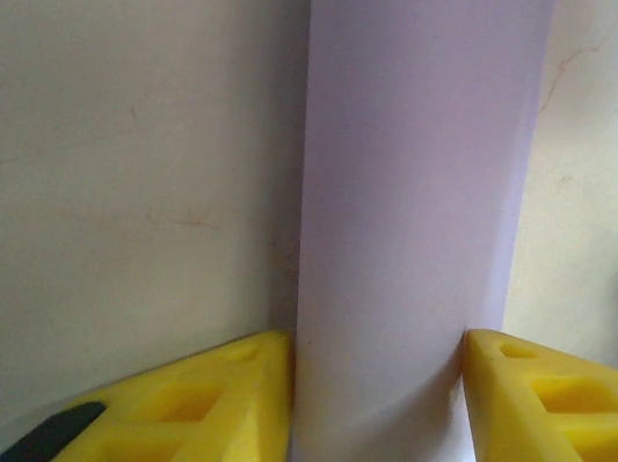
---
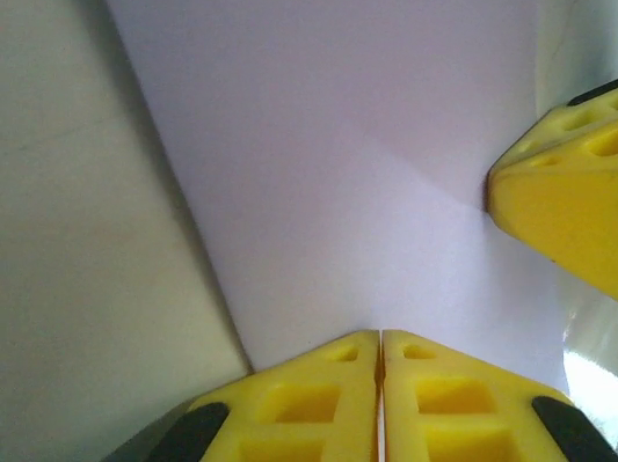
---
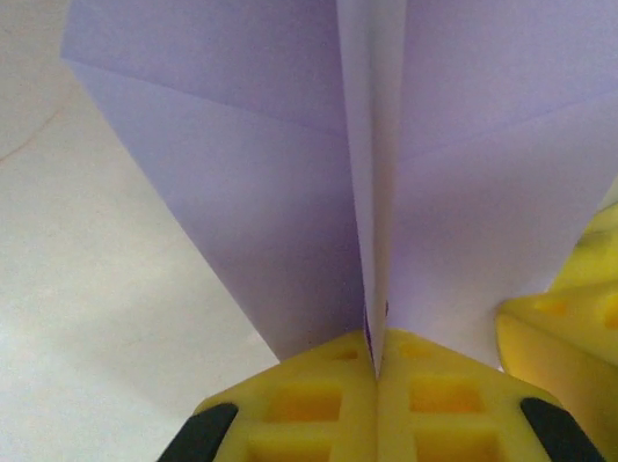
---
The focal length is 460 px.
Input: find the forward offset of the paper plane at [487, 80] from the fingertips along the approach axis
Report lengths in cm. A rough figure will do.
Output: About 3 cm
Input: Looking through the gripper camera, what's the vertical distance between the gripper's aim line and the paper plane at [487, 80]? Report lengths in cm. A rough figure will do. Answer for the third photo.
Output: 5 cm up
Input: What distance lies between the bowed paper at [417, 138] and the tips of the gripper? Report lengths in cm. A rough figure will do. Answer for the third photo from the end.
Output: About 4 cm
